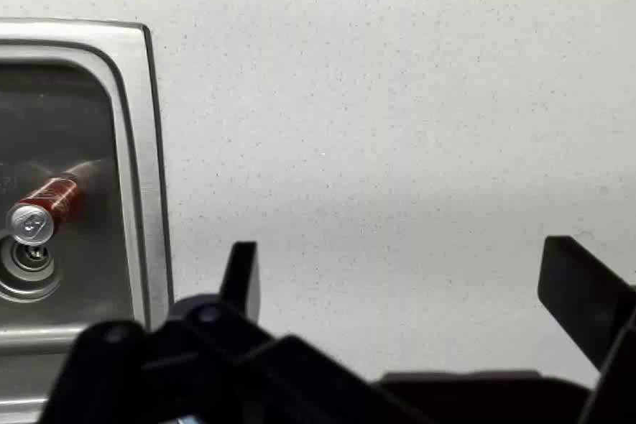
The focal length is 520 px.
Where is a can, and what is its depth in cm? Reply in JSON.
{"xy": [35, 217], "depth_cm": 61.6}
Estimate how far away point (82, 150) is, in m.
0.70
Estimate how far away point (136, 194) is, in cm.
59.2
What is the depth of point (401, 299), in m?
0.67
